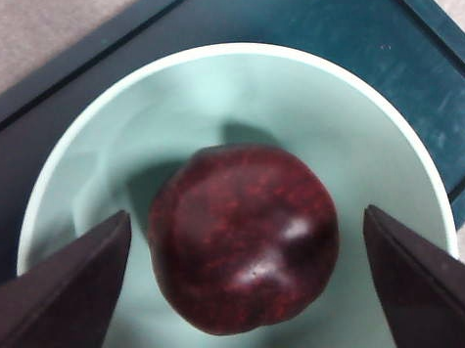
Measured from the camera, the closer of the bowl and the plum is the plum.
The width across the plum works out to 0.056 m.
